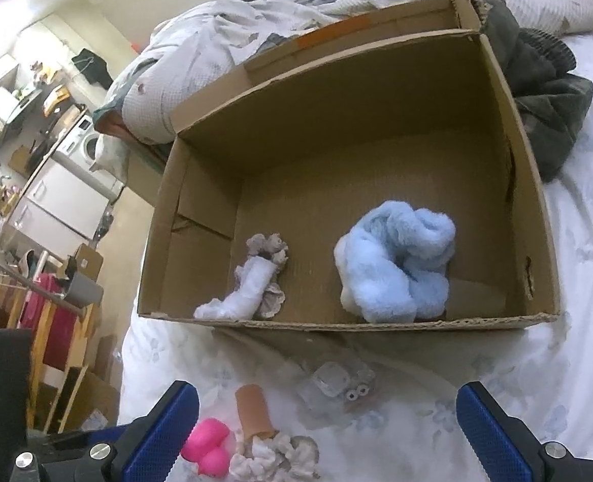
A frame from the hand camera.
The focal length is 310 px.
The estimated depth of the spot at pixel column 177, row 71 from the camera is 531 mm.
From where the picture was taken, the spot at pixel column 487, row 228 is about 201 mm away.
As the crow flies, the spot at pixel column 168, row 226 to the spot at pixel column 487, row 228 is 268 mm.
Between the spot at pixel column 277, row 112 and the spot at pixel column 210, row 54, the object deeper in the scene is the spot at pixel column 210, row 54.
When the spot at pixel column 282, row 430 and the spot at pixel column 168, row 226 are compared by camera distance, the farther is the spot at pixel column 168, row 226.
